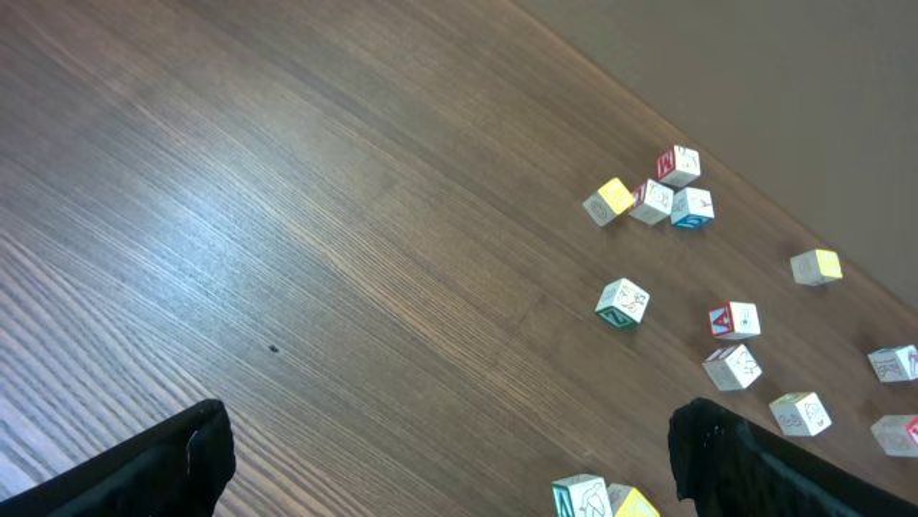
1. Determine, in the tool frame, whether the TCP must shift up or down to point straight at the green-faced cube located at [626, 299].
Shift down.
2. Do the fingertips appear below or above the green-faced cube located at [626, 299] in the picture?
The fingertips appear below the green-faced cube located at [626, 299] in the picture.
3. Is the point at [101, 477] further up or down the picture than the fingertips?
The point at [101, 477] is further down in the picture.
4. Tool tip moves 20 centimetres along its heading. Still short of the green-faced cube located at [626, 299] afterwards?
yes
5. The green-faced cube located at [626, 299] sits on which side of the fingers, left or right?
Should be right.
